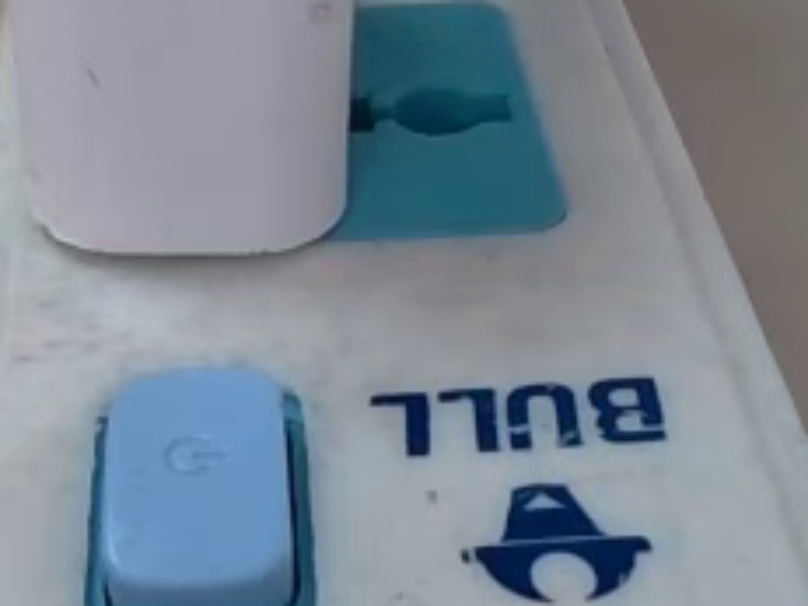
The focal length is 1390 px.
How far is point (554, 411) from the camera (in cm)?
8.4
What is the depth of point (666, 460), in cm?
8.1
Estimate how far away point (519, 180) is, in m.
0.099
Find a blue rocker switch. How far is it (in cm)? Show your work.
Pixel: (194, 502)
Edges: (92, 504), (302, 504)
Apparent size = 302 - 92 = 210 px
Real size: about 1.2 cm
Distance = focal length * real size / apparent size = 1390 * 1.2 / 210 = 7.9 cm
